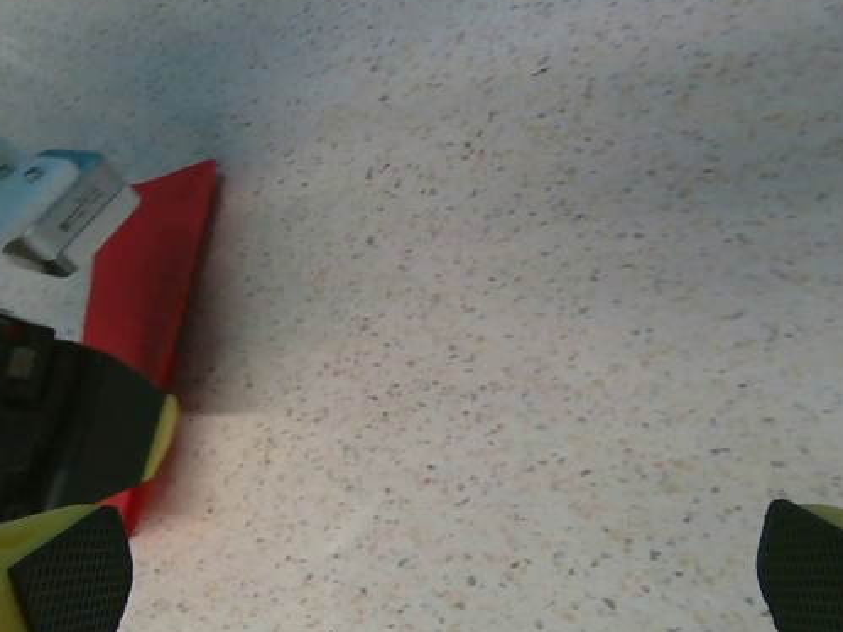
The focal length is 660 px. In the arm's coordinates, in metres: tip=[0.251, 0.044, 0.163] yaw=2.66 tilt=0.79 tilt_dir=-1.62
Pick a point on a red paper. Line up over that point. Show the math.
Red paper: pixel (152, 277)
Where the gripper would land: (615, 487)
Offset right in the image ~ -0.226 m
Offset up in the image ~ 0.101 m
Image right, in the arm's axes = (cos(yaw), sin(yaw)) = (cos(2.66), sin(2.66)) = (-0.886, 0.463)
Image up, in the arm's axes = (-sin(yaw), cos(yaw)) = (-0.463, -0.886)
Move = offset right * image right + offset up * image up = -0.226 * (-0.886, 0.463) + 0.101 * (-0.463, -0.886) = (0.153, -0.194) m
New position = tip + move = (0.251, 0.044) + (0.153, -0.194) = (0.404, -0.150) m
Length of the move = sqrt(0.153**2 + (-0.194)**2) = 0.247 m
Lined up to begin with (within 0.02 m)? 0.247 >= 0.02, so no
